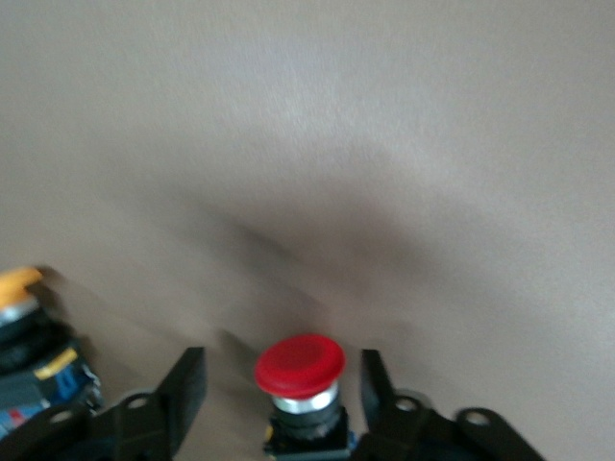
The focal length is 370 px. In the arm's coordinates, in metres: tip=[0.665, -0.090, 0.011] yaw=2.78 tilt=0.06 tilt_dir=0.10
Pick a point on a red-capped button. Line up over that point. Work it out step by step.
Red-capped button: pixel (300, 367)
Going straight down, the gripper lands at: (285, 367)
Error right in the picture ≈ 0.008 m
Error up in the picture ≈ 0.005 m
Picture right, in the arm's axes = (cos(yaw), sin(yaw)) = (cos(2.78), sin(2.78)) = (-0.935, 0.354)
Picture up, in the arm's axes = (-sin(yaw), cos(yaw)) = (-0.354, -0.935)
Move = error right * picture right + error up * picture up = 0.008 * (-0.935, 0.354) + 0.005 * (-0.354, -0.935) = (-0.009, -0.002) m
Target = tip + move = (0.665, -0.090) + (-0.009, -0.002) = (0.656, -0.092) m
Distance to move = sqrt((-0.009)^2 + (-0.002)^2) = 0.009 m
Lined up to begin with (within 0.02 m)? 0.009 < 0.02, so yes
